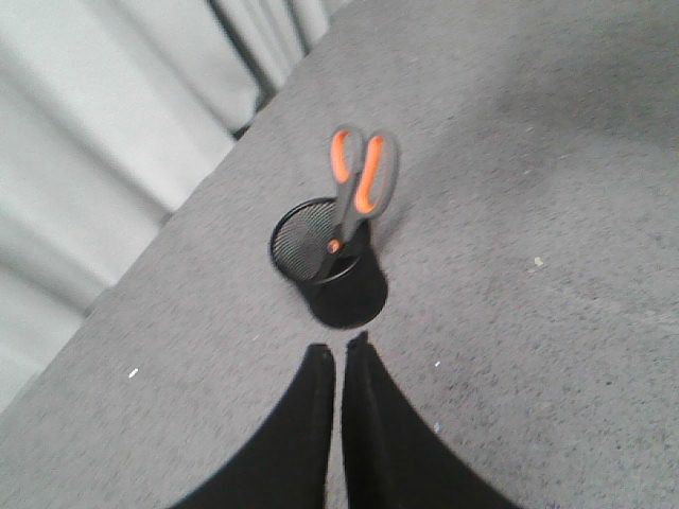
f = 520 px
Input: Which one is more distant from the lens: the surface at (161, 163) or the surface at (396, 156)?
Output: The surface at (161, 163) is deeper.
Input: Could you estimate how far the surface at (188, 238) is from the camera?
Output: The depth is 60.4 cm.
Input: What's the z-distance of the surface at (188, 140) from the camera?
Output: 59.1 cm or so.
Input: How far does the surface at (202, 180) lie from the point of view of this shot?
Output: It's roughly 64.6 cm from the lens.
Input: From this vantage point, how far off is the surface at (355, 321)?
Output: The camera is 47.5 cm from the surface at (355, 321).
